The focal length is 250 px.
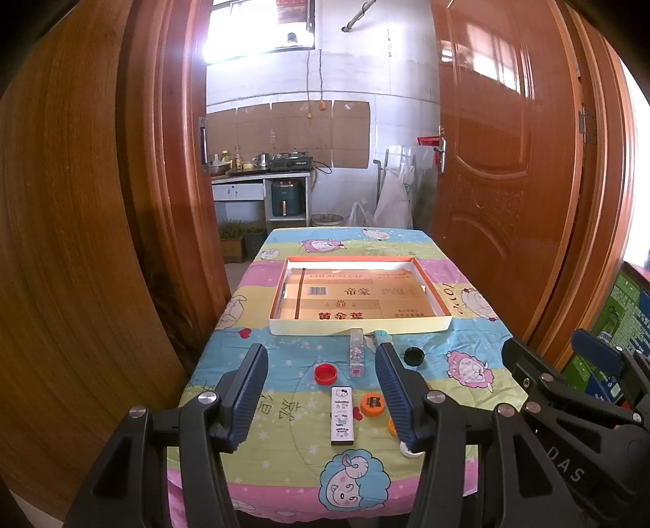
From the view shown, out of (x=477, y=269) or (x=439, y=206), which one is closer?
(x=477, y=269)

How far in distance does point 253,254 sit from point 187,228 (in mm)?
1823

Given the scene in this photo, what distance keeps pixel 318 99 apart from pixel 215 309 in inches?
86.97

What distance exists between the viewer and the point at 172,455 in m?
0.196

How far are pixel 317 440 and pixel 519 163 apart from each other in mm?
870

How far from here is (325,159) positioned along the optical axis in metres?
2.094

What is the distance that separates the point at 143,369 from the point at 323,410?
0.229 m

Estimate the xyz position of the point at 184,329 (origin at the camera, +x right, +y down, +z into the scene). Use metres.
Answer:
(-0.210, 0.069, 0.333)

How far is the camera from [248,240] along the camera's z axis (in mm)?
2037

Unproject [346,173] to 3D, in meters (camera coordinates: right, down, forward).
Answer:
(0.214, -1.015, 2.123)

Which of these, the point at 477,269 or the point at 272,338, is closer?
the point at 272,338

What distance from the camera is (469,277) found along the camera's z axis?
90.7cm

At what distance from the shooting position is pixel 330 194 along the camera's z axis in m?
2.192

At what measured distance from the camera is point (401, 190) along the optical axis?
4.962 ft

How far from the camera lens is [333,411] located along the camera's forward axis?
265 mm

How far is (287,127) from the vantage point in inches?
76.69

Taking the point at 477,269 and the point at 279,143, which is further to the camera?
the point at 279,143

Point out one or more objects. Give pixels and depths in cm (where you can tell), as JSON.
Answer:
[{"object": "clear tube", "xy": [356, 352]}, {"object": "shallow cardboard tray", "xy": [443, 323], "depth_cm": 37.9}, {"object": "cartoon-print cloth", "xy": [467, 365], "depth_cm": 32.0}, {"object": "white cartoon box", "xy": [342, 414], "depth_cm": 26.0}]
